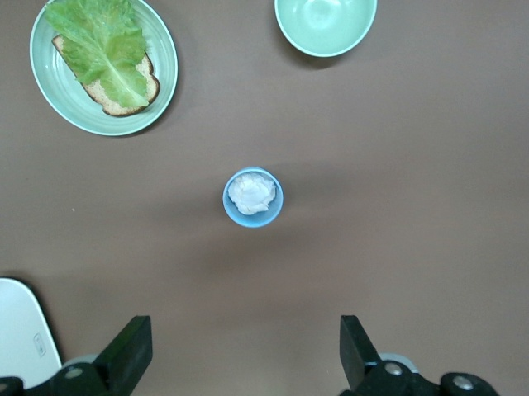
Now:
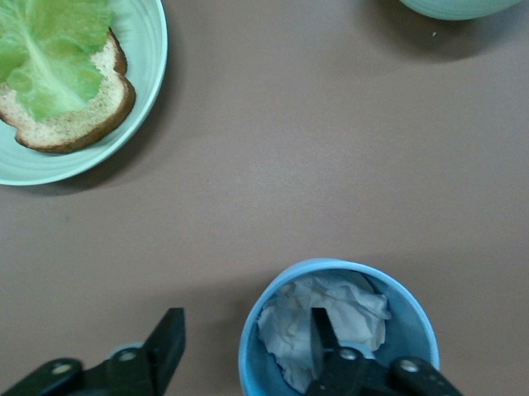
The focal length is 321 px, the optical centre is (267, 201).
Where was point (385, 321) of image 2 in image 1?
[275, 189]
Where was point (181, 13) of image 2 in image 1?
[179, 35]
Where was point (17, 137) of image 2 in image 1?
[103, 109]
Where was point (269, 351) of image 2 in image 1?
[232, 201]
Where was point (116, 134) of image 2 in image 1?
[152, 106]
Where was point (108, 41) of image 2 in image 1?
[144, 57]
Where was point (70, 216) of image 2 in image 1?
[133, 148]
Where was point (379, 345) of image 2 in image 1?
[273, 198]
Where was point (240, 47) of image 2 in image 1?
[213, 57]
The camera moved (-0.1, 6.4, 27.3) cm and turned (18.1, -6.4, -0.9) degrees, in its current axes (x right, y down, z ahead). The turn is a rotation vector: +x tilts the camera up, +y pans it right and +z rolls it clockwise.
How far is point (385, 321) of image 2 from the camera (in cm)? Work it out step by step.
In image 1: (275, 189)
Lens distortion: small
Corrected for the turn = (275, 189) rotated by (-18.1, 6.4, 0.9) degrees = (312, 294)
Disparity in x = 312 - 385 = -73 px
Pixels from centre = 312 - 267 = 45 px
Depth = (focal length * move right - pixels from centre * move ahead) / disparity = (321 * (-0.1) - 45 * 27.3) / (-73) = (-32.1 - 1228.5) / (-73) = -1260.6 / (-73) = 17.3 cm
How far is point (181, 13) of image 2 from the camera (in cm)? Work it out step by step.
In image 1: (179, 35)
Lens distortion: small
Corrected for the turn = (179, 35) rotated by (-18.1, 6.4, 0.9) degrees = (225, 150)
Disparity in y = 150 - 13 = 137 px
Pixels from centre = 150 - 201 = -51 px
Depth = (focal length * move down - pixels from centre * move ahead) / disparity = (321 * 6.4 - (-51) * 27.3) / 137 = (2054.4 - (-1392.3)) / 137 = 3446.7 / 137 = 25.2 cm
